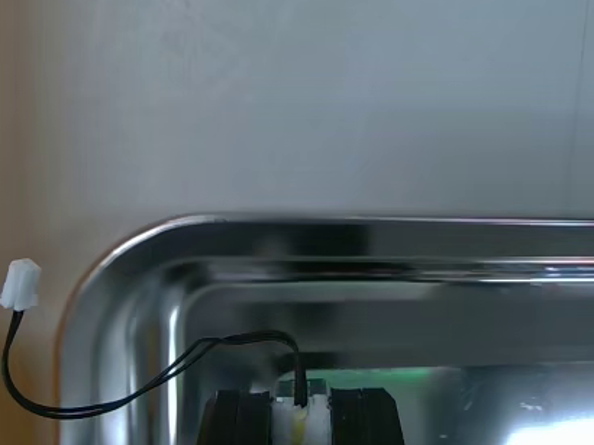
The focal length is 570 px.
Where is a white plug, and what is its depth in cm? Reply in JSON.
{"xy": [21, 289], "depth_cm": 16.8}
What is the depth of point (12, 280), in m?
0.168
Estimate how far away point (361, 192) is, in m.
0.181
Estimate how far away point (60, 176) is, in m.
0.170
